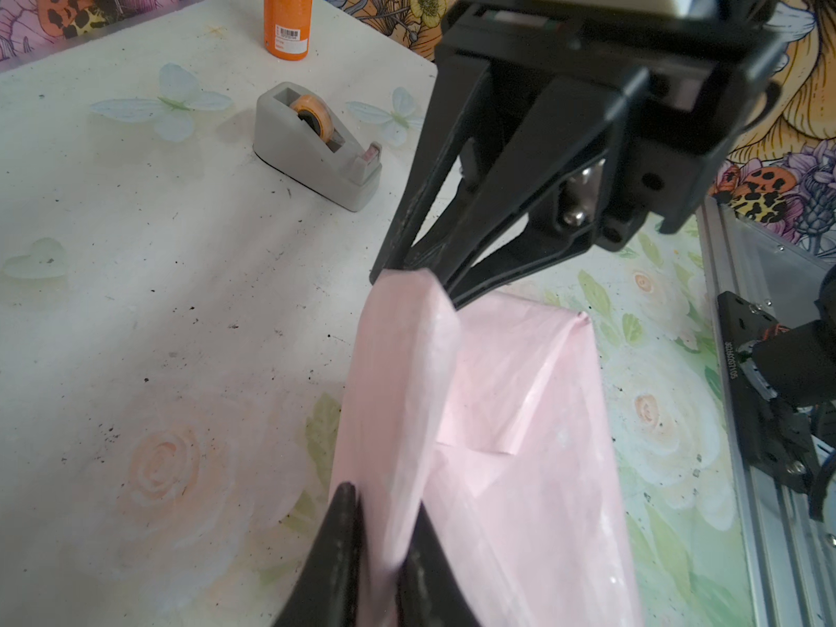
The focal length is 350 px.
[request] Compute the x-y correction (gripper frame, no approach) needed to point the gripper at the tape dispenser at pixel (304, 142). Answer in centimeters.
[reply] 5.8 left and 6.6 up
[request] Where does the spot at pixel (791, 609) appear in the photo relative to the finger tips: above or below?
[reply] below
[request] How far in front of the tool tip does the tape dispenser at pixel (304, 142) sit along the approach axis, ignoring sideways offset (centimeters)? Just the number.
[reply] 26.7
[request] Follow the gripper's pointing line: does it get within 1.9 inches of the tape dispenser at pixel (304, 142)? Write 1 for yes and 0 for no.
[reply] 0
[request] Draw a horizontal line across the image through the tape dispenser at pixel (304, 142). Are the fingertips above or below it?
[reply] below
